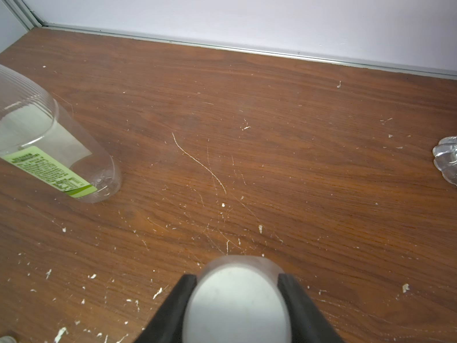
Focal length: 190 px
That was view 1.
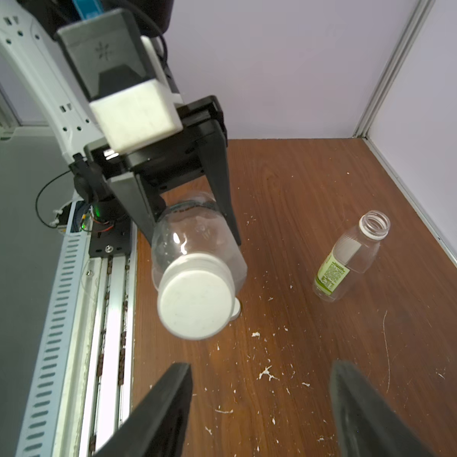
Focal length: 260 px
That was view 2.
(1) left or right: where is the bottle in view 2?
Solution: right
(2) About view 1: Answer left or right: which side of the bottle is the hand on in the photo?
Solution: right
